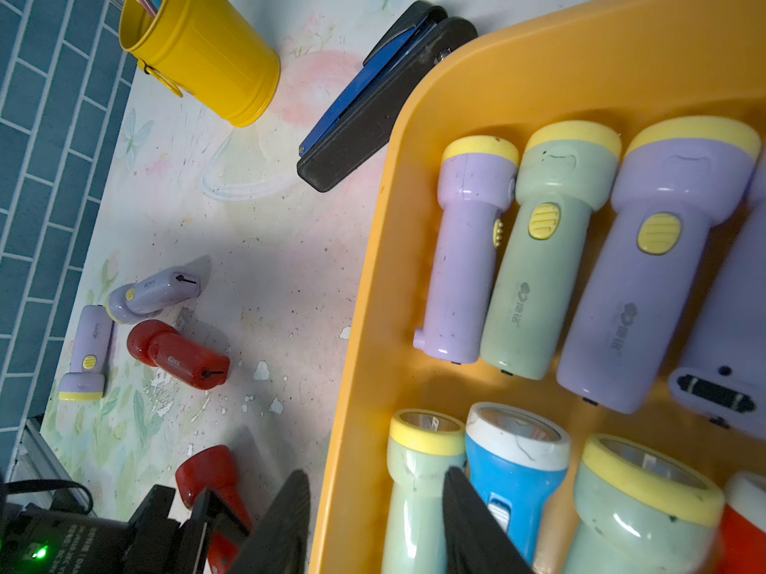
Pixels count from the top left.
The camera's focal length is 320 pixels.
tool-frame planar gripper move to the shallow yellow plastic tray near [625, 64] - Right: 12.0 cm, then up: 11.1 cm.
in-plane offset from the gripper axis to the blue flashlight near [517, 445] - Right: 6.8 cm, then down: 3.4 cm.
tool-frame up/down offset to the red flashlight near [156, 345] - Down: 10.4 cm.
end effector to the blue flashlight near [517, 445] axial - 4.2 cm.
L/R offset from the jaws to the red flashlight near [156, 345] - Left: 22.0 cm.
